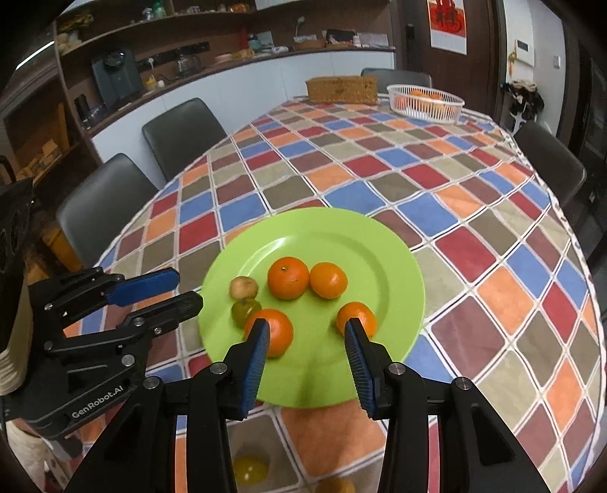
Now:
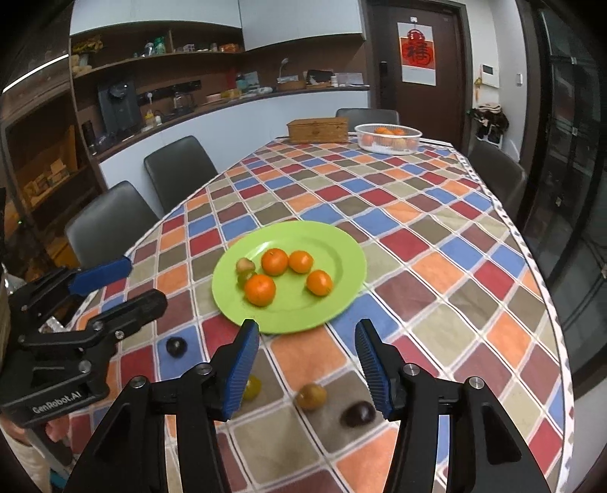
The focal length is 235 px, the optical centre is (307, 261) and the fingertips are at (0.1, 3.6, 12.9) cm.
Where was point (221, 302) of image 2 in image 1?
[210, 343]
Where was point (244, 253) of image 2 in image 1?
[245, 257]
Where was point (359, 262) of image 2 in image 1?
[413, 280]
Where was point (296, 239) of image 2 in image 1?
[320, 236]
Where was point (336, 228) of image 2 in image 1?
[376, 222]
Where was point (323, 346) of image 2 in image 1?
[356, 422]
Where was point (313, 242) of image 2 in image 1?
[345, 244]
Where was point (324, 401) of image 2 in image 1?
out of view
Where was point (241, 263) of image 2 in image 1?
[238, 286]
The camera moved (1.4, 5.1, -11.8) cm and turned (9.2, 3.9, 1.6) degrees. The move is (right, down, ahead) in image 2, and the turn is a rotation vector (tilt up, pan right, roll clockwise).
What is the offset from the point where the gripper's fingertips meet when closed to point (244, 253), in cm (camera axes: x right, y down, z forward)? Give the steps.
Same point in image 1: (245, 257)
Lens distortion: small
With the camera's turn undone = (245, 257) rotated by (-9.2, -3.9, -1.6) degrees = (227, 297)
Parallax in y = 297 − 253 = 44 px
Pixels from centre = 297 − 261 = 36 px
Depth = (focal length × move down − pixels from centre × move ahead) ÷ parallax = (235 × 5.1 − 36 × (-11.8)) ÷ 44 = (1198.5 − (-424.8)) ÷ 44 = 1623.3 ÷ 44 = 36.9 cm
Right of the camera ≈ -10.1 cm
Down from the camera ≈ -1.3 cm
Offset = (right, down, depth) − fingertips = (-10.1, -1.3, 36.9) − (0.1, 3.6, 12.9) = (-10.2, -4.9, 24.0) cm
Would closing now pinch that exact spot? no
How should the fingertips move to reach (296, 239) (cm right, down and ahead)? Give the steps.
Same point in image 1: (320, 236)
Lens distortion: small
With the camera's turn undone = (320, 236) rotated by (-9.2, -3.9, -1.6) degrees = (304, 274)
Parallax in y = 274 − 239 = 35 px
Pixels from centre = 274 − 261 = 13 px
Depth = (focal length × move down − pixels from centre × move ahead) ÷ parallax = (235 × 5.1 − 13 × (-11.8)) ÷ 35 = (1198.5 − (-153.4)) ÷ 35 = 1351.9 ÷ 35 = 38.6 cm
Right of the camera = (x − centre x) × depth ÷ focal length = (296 − 307) × 38.6 ÷ 235 = -1.8 cm
Down from the camera = (y − centre y) × depth ÷ focal length = (239 − 261) × 38.6 ÷ 235 = -3.6 cm
Offset = (right, down, depth) − fingertips = (-1.8, -3.6, 38.6) − (0.1, 3.6, 12.9) = (-1.9, -7.2, 25.7) cm
Would closing now pinch that exact spot? no
